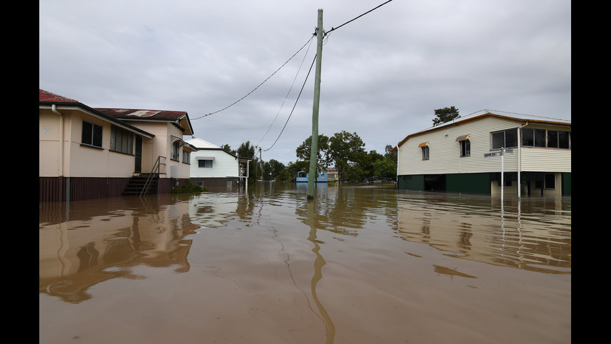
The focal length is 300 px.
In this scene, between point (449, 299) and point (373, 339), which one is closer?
point (373, 339)

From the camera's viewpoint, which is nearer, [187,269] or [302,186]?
[187,269]

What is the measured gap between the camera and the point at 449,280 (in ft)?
9.46

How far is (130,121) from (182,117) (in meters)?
3.00

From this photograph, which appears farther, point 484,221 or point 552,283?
point 484,221

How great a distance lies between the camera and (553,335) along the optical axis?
192 cm

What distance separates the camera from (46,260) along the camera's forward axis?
330 cm

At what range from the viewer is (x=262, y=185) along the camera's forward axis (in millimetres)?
39719

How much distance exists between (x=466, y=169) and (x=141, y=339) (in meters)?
23.1

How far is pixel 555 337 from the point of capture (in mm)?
1898

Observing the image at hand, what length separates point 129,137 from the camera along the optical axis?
1548 centimetres

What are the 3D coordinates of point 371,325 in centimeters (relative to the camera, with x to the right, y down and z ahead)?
(45, 103, 202)

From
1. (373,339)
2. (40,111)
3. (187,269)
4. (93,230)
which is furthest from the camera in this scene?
(40,111)

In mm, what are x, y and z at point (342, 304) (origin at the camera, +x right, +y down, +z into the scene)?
(286, 1025, 2307)

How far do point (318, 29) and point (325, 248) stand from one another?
36.4ft

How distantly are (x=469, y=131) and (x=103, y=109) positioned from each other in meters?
24.1

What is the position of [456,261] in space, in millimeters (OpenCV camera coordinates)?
(1781, 1058, 3521)

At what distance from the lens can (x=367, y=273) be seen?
10.0 feet

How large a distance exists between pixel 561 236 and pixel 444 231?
189 cm

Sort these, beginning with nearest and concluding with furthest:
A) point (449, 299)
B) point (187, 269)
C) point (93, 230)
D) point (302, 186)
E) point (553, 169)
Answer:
point (449, 299) → point (187, 269) → point (93, 230) → point (553, 169) → point (302, 186)

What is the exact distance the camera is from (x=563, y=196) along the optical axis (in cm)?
1828

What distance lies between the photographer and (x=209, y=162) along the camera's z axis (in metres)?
30.8

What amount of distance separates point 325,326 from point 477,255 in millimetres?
2768
